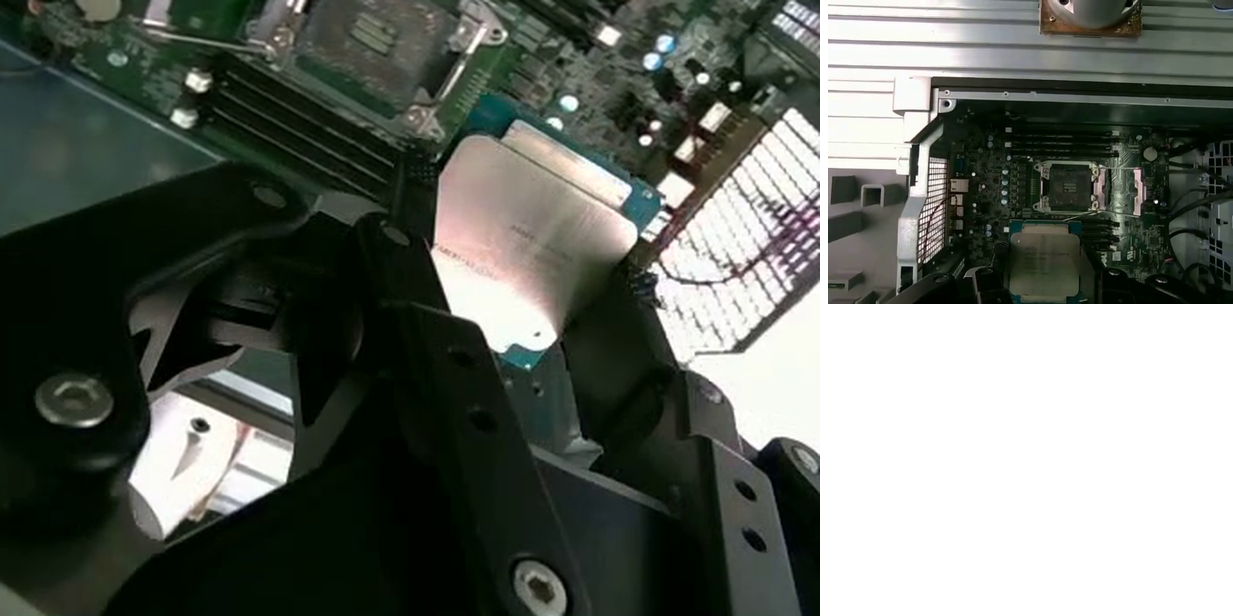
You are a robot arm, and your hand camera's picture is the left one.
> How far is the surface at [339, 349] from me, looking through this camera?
About 10.9 cm from the camera.
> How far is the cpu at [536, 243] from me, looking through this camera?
About 14.6 cm from the camera.
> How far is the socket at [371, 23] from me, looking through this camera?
About 31.8 cm from the camera.
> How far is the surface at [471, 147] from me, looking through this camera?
About 13.6 cm from the camera.
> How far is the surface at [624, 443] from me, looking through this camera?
About 12.1 cm from the camera.
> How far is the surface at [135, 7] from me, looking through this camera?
About 32.7 cm from the camera.
